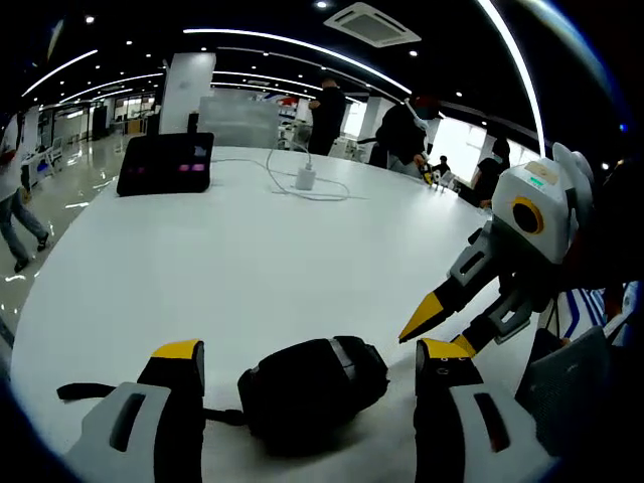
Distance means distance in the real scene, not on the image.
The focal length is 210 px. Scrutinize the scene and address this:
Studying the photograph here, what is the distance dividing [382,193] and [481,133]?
558.8cm

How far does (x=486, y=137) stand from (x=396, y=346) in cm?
607.6

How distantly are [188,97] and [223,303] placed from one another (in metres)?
4.993

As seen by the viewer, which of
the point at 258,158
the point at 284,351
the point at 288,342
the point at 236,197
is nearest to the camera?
the point at 284,351

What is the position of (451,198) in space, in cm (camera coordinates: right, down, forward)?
(89.0, -30.9, 119.5)

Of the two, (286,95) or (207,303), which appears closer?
(207,303)

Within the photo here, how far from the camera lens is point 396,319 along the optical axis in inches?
9.36

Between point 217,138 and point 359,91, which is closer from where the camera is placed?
point 217,138

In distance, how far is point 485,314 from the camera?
0.383 ft

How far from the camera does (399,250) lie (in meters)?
0.390

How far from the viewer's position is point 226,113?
2.943ft

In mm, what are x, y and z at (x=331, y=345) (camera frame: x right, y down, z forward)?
(7, 49, 95)

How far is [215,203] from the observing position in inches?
14.85

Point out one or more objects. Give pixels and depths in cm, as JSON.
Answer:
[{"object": "tape measure", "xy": [313, 386], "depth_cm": 7.9}]

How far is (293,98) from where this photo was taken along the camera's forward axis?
16.293 feet

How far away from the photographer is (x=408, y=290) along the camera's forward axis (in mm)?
291

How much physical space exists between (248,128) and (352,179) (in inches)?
26.43

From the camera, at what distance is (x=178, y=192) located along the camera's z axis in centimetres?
38.1
